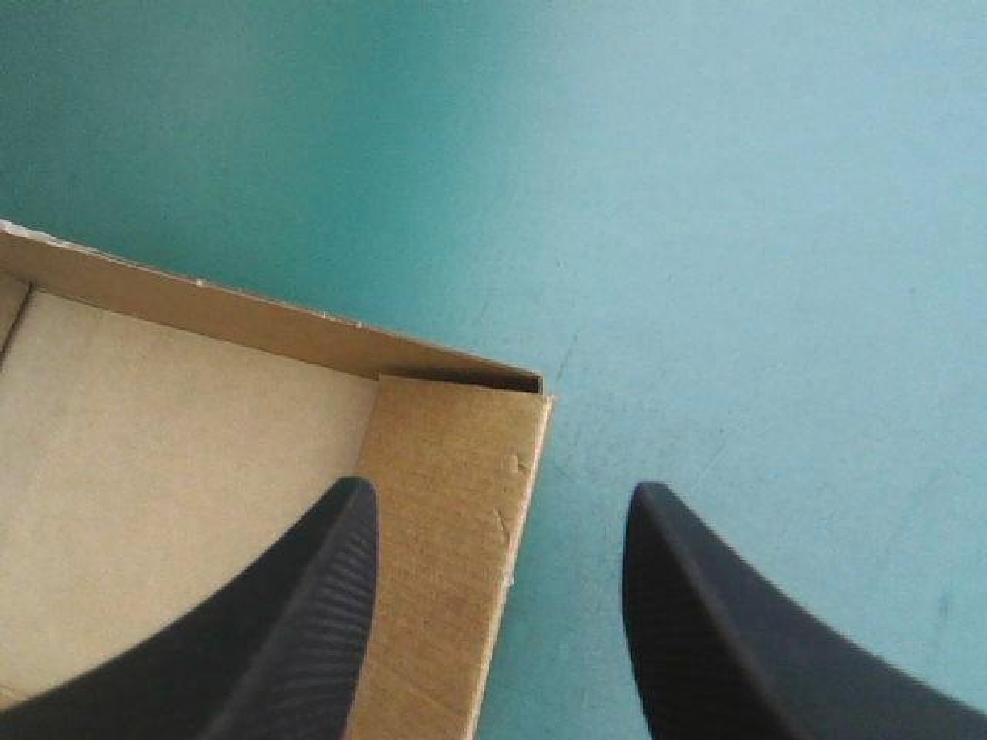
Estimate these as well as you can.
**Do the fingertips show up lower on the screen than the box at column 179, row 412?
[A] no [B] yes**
[B]

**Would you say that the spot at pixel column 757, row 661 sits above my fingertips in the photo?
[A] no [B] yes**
[A]

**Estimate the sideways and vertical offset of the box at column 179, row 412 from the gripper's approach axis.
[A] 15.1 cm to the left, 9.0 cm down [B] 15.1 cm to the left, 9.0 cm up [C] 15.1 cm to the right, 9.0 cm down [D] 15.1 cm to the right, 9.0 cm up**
[A]

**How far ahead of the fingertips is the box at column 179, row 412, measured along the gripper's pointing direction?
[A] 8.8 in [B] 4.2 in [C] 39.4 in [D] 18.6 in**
[A]

